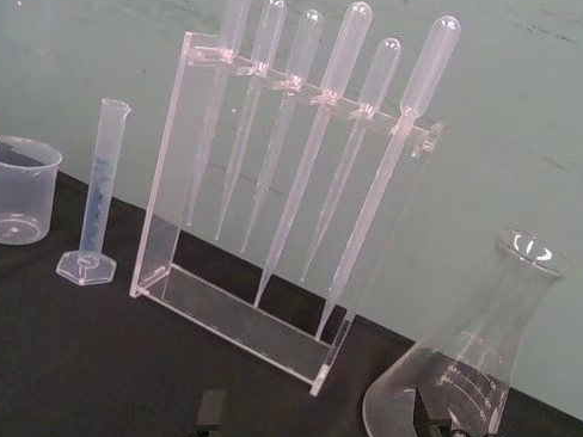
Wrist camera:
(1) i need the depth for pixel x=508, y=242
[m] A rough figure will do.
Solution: 0.26 m from the camera.
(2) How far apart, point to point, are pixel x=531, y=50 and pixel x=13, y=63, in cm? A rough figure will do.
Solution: 79 cm
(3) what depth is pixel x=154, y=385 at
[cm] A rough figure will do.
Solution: Its depth is about 28 cm.
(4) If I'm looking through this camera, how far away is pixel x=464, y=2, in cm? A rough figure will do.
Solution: Roughly 55 cm.
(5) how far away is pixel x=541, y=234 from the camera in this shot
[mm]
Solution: Maybe 588 mm.
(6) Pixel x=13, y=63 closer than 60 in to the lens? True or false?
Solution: true
